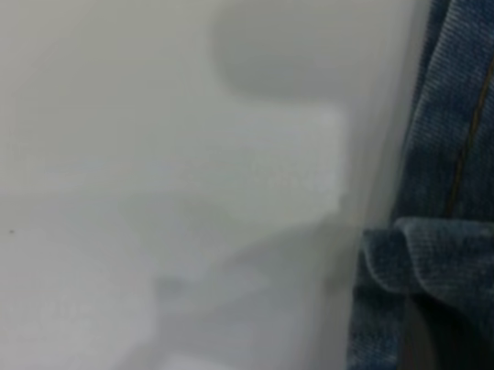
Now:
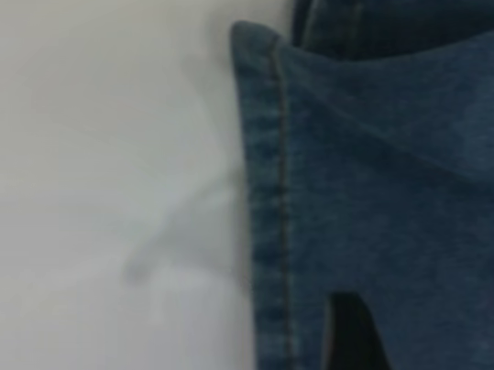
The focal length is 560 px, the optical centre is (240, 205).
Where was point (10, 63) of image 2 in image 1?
[75, 52]
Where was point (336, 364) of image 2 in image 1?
on the gripper
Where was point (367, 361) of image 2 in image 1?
on the gripper
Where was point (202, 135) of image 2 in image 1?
[316, 138]
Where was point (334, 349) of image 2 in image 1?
on the gripper
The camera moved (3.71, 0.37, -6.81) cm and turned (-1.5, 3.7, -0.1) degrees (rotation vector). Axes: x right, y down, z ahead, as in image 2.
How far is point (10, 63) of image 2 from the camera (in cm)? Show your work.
Same point in image 1: (75, 52)
Lens distortion: small
Corrected for the turn = (75, 52) rotated by (1.5, -3.7, 0.1) degrees = (34, 32)
Parallax in y = 32 − 63 = -31 px
Pixels from centre = 32 − 205 = -173 px
Depth = (focal length × move down − pixels from centre × move ahead) / parallax = (560 × 0.37 − (-173) × (-6.81)) / (-31) = (207.2 − 1178.13) / (-31) = -970.93 / (-31) = 31.3 cm
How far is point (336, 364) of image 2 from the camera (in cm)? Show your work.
Same point in image 1: it moves with the camera, so can't triangulate
Depth ≈ 9.6 cm
